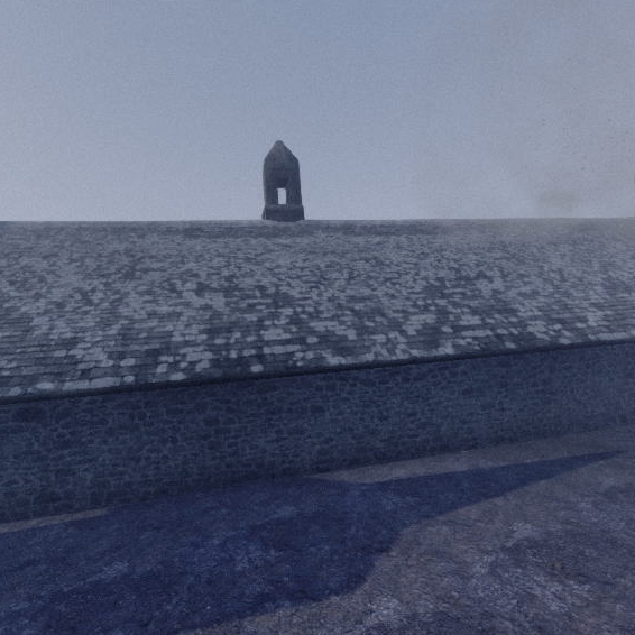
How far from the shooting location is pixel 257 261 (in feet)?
45.9

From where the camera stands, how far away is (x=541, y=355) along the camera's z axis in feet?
38.7

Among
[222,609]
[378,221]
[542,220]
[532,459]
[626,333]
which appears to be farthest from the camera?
[542,220]

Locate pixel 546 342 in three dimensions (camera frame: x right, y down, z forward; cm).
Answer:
(737, 79, 1174)

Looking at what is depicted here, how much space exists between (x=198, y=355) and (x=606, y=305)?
1482 cm

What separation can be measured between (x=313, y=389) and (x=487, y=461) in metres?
5.16

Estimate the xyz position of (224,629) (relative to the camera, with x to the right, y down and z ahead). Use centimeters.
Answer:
(-126, 422, 498)

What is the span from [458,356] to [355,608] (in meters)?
7.38

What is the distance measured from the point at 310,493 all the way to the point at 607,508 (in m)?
6.14

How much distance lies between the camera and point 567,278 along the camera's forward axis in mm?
15023

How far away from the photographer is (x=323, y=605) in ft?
17.4

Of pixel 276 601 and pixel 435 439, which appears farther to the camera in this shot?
pixel 435 439

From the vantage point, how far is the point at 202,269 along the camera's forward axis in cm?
1311

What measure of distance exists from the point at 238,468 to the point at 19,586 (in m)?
4.54

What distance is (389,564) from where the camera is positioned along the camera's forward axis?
610 centimetres

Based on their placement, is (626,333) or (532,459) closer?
(532,459)

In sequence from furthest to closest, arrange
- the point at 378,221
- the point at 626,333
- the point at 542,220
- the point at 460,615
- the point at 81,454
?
the point at 542,220 → the point at 378,221 → the point at 626,333 → the point at 81,454 → the point at 460,615

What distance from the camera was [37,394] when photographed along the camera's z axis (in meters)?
8.38

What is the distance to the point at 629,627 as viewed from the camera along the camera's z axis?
467 cm

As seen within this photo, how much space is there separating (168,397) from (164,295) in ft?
12.7

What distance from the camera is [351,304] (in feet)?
40.7

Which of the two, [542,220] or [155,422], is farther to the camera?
[542,220]

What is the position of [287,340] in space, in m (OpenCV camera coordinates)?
(-0.89, 0.66, 10.63)
